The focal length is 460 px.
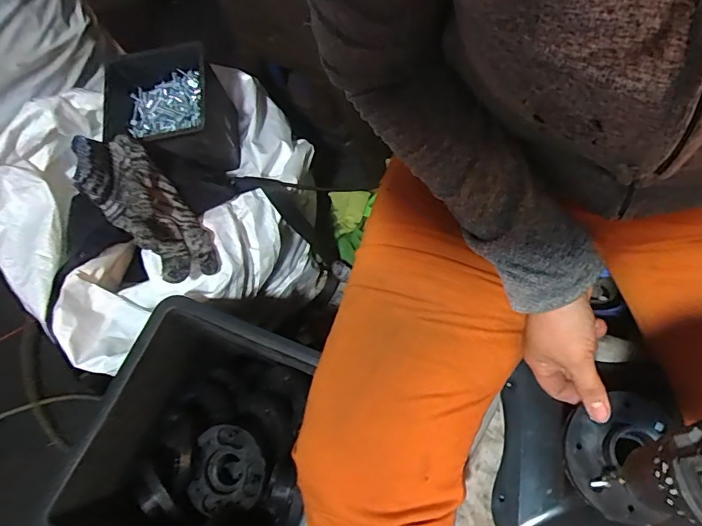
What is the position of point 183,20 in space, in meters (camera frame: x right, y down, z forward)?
(-0.371, -0.545, 1.077)

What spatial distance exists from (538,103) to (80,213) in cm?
58.5

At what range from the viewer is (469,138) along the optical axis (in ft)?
1.12

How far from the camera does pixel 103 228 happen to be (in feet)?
2.00

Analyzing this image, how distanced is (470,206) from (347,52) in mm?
144

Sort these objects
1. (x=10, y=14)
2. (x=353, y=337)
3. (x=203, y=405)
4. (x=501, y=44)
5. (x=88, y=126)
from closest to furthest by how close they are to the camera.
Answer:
(x=501, y=44) → (x=353, y=337) → (x=203, y=405) → (x=88, y=126) → (x=10, y=14)

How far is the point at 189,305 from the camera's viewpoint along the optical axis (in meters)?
0.54

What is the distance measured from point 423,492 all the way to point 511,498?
0.12 meters

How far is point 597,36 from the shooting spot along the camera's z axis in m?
0.18

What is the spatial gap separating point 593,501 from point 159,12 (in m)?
1.19

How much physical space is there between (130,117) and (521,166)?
1.729ft

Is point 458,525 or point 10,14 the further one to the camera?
point 10,14

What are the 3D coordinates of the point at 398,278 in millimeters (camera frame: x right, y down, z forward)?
(40, 13, 380)

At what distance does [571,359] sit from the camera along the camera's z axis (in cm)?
34.5

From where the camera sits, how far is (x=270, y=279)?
0.68 metres

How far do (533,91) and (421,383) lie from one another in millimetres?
223

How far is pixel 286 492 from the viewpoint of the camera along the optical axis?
18.96 inches

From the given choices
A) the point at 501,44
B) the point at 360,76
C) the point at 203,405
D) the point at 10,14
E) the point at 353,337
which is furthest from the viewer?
the point at 10,14

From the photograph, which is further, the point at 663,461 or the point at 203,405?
the point at 203,405

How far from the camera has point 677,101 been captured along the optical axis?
0.599 feet

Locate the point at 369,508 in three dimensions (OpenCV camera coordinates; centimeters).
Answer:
(1.4, 18.4, 34.6)

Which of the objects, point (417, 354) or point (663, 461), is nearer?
point (663, 461)

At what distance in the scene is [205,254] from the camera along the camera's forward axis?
586 millimetres
